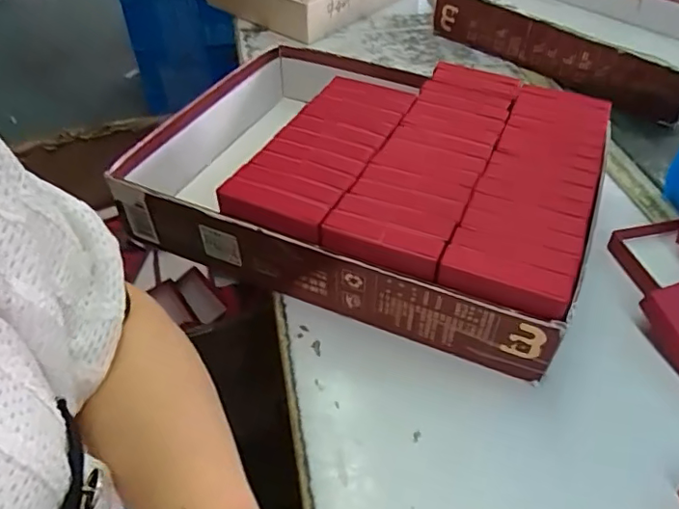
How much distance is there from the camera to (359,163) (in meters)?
0.465

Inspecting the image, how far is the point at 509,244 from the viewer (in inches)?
15.41

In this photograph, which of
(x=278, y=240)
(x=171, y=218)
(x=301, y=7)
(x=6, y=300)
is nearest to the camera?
(x=6, y=300)

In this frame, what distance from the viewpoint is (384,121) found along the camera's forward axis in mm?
505

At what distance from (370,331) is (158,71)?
6.461 feet

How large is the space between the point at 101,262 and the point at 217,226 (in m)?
0.170

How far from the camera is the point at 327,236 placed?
0.413 m

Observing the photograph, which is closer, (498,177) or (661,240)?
(498,177)

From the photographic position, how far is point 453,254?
386 millimetres

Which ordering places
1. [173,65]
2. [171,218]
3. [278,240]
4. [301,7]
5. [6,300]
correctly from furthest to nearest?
1. [173,65]
2. [301,7]
3. [171,218]
4. [278,240]
5. [6,300]

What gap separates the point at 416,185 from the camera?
0.444 metres

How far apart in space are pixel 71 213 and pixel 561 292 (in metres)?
0.302

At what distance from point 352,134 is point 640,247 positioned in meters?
0.306

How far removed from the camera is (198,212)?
458 millimetres

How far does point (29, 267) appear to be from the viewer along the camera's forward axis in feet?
0.760

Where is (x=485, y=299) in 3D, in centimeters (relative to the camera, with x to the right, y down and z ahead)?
(10.3, 3.2, 37.9)

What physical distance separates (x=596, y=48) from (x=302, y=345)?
1.855 ft

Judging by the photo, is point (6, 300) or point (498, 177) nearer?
point (6, 300)

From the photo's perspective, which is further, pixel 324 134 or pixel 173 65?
pixel 173 65

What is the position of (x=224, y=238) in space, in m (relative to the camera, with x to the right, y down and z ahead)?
(-0.096, -0.013, 0.469)

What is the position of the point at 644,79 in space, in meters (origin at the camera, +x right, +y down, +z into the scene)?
(0.398, -0.229, 0.686)

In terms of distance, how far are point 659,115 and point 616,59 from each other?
0.094 m

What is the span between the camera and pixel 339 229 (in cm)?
40.6
